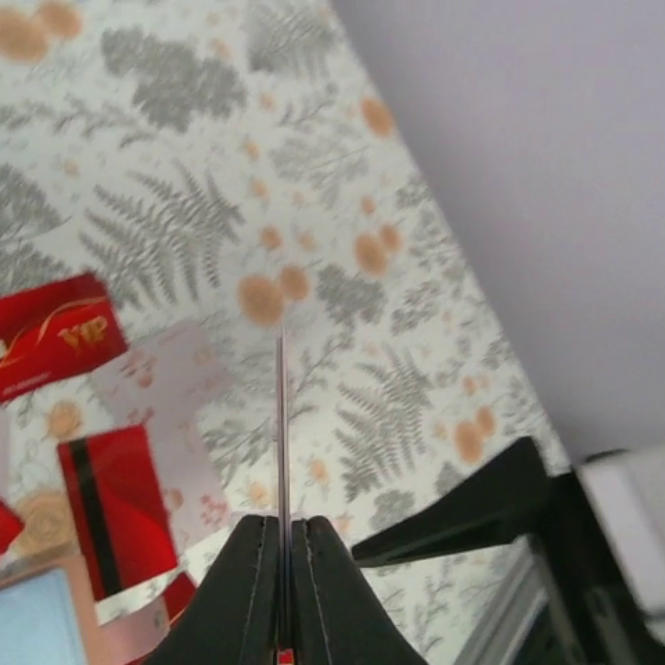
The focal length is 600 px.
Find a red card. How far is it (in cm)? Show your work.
Pixel: (42, 333)
Edges: (26, 291), (59, 380)
Apparent span = √((59 - 26)² + (380 - 291)²) = 95 px
Real span ≈ 5.3 cm
Depth = focal length × real span / apparent span = 600 × 5.3 / 95 = 33.5 cm
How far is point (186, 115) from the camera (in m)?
0.457
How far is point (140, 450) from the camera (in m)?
0.352
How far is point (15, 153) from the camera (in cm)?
36.1
